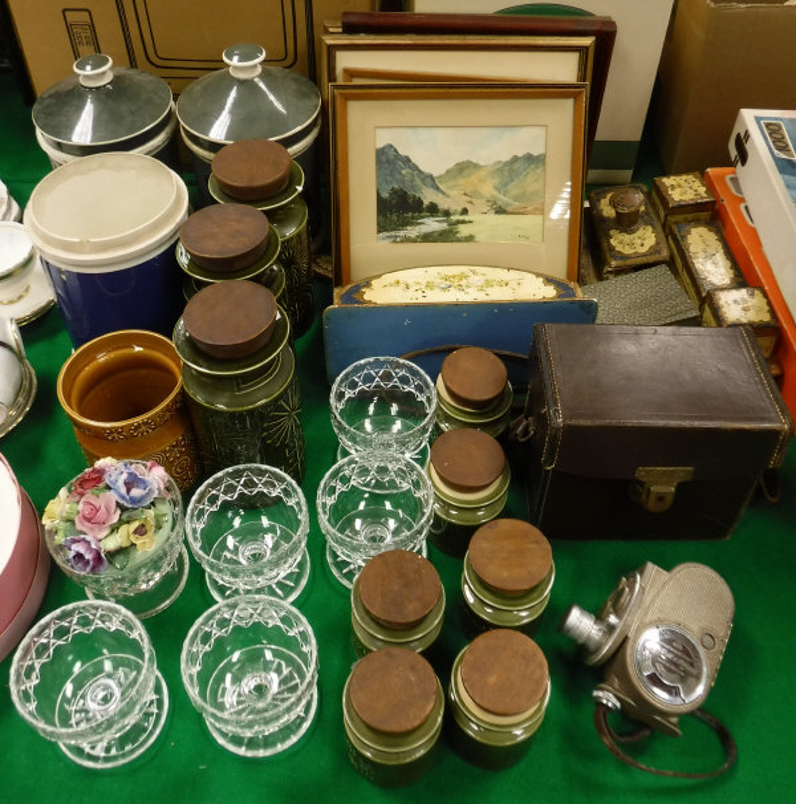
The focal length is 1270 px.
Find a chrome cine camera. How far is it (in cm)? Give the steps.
Position in the image: (657, 641)
Endpoints: (612, 709), (707, 567)
Span in pixels = sqrt((707 - 612)**2 + (709 - 567)**2) = 171 px
True span ~ 12.7 cm
Distance from the camera = focal length * true span / span in pixels = 1270 * 12.7 / 171 = 94.3 cm
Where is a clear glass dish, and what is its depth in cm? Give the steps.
Position in the image: (252, 673)
Endpoints: (239, 596), (267, 755)
Span in pixels = sqrt((267 - 239)**2 + (755 - 596)**2) = 161 px
True span ~ 12.4 cm
Distance from the camera = focal length * true span / span in pixels = 1270 * 12.4 / 161 = 97.8 cm
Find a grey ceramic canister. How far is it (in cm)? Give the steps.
Position in the image: (251, 114)
Endpoints: (179, 98), (319, 129)
Span in pixels = sqrt((319 - 179)**2 + (129 - 98)**2) = 143 px
True span ~ 12.9 cm
Distance from the camera = focal length * true span / span in pixels = 1270 * 12.9 / 143 = 114.6 cm
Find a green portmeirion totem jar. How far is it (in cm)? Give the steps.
Position in the image: (240, 378)
Endpoints: (219, 283), (264, 463)
Span in pixels = sqrt((264 - 219)**2 + (463 - 283)**2) = 186 px
True span ~ 14.4 cm
Distance from the camera = focal length * true span / span in pixels = 1270 * 14.4 / 186 = 98.3 cm
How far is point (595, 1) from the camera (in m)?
1.21
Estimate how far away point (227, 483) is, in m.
1.04
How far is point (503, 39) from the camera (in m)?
1.13
